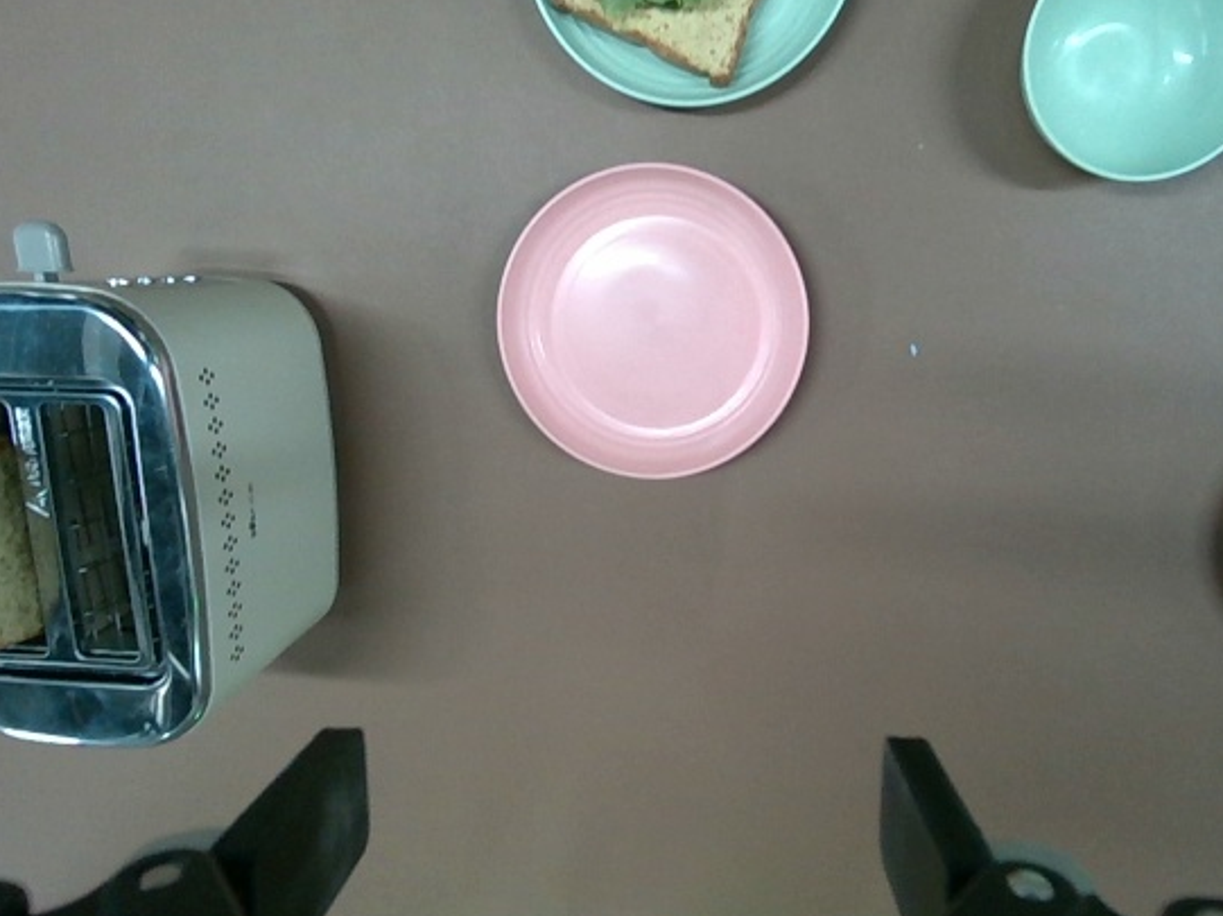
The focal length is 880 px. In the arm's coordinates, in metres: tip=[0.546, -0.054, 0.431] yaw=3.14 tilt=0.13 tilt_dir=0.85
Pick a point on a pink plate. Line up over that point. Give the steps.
Pink plate: at (652, 297)
Spot straight below the gripper: (720, 427)
Offset right in the image ≈ -0.044 m
Offset up in the image ≈ 0.086 m
Image right, in the arm's axes = (cos(yaw), sin(yaw)) = (cos(3.14), sin(3.14)) = (-1.000, 0.002)
Image up, in the arm's axes = (-sin(yaw), cos(yaw)) = (-0.002, -1.000)
Move = offset right * image right + offset up * image up = -0.044 * (-1.000, 0.002) + 0.086 * (-0.002, -1.000) = (0.044, -0.086) m
Goal = tip + move = (0.546, -0.054) + (0.044, -0.086) = (0.590, -0.140) m
Distance to move = sqrt(0.044^2 + (-0.086)^2) = 0.097 m
Lined up to begin with (within 0.02 m)? 0.097 >= 0.02, so no
